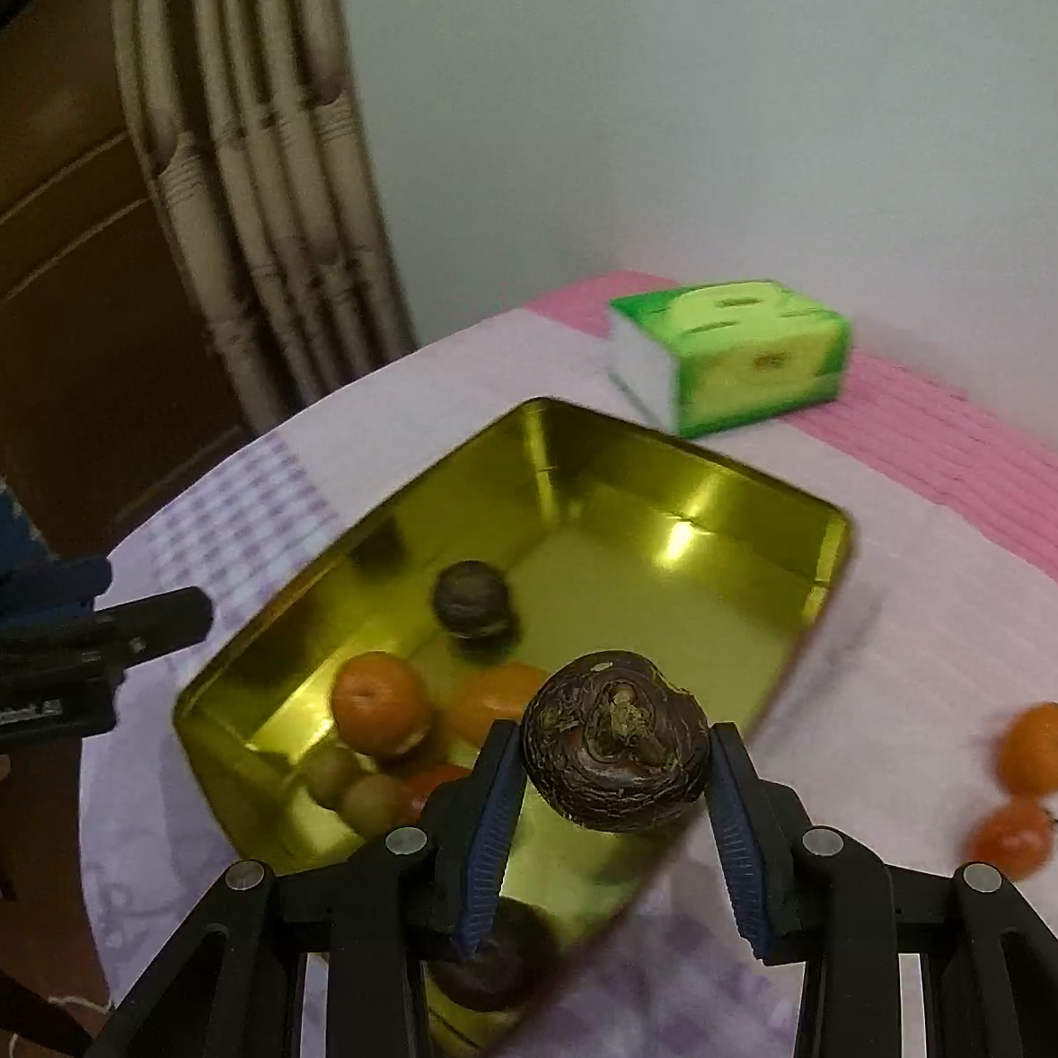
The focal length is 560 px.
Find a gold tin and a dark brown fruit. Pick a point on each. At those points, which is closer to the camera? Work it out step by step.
Gold tin: at (520, 416), depth ~ 26.8 cm
Dark brown fruit: at (614, 763), depth ~ 10.3 cm
Depths: 10.3 < 26.8
Closer: dark brown fruit
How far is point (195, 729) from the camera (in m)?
0.171
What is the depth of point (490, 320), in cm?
46.3
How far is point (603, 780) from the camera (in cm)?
10.1
